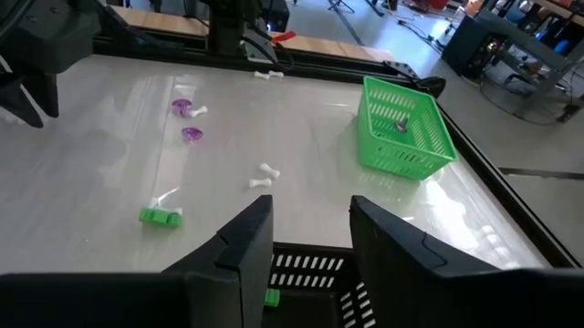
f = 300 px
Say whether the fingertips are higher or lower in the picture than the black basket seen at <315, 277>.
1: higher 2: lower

1

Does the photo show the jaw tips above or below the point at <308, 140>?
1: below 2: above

1

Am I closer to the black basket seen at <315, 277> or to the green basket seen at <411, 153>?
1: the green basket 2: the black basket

2

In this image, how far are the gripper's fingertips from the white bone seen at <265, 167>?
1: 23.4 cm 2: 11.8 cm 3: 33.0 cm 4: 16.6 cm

1

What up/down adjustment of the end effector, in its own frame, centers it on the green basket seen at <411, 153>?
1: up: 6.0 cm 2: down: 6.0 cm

2

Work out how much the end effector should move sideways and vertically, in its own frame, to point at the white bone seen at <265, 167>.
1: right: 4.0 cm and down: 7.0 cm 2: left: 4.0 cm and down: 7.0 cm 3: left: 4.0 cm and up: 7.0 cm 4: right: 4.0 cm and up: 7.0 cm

2

